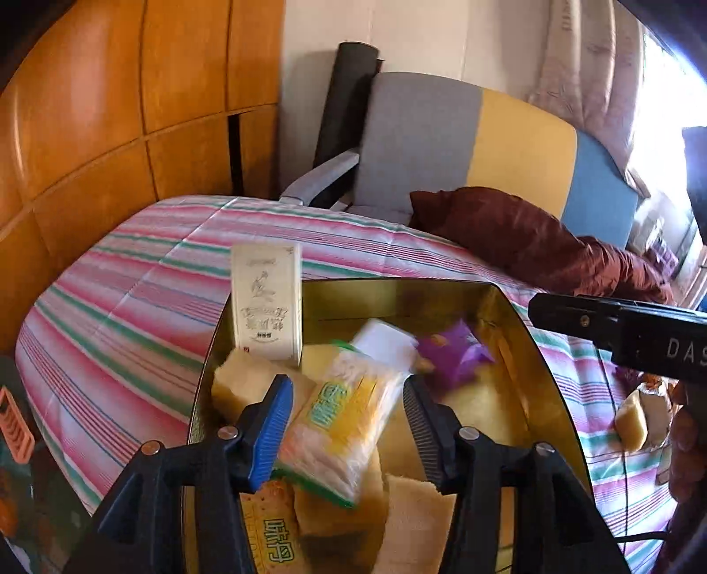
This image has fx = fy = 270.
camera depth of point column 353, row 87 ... 747 millimetres.
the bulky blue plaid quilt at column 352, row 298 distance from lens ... Can't see any bulky blue plaid quilt.
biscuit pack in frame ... Yes.
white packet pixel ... column 385, row 342
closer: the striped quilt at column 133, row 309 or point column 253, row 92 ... The striped quilt at column 133, row 309.
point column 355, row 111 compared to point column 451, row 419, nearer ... Point column 451, row 419.
